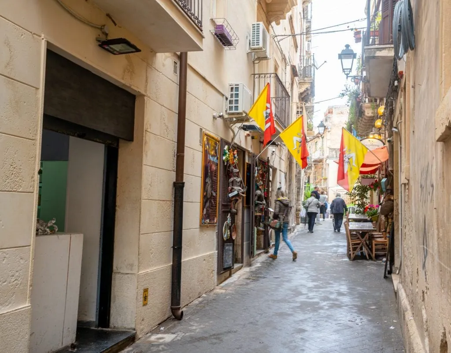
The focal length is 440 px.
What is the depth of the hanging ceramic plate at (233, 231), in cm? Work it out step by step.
Opposite edges: (233, 223), (233, 239)
Real span ≈ 36.6 cm
Span in pixels = 239 - 223 = 16 px
Distance = focal length * real span / span in pixels = 440 * 36.6 / 16 = 1006.5 cm
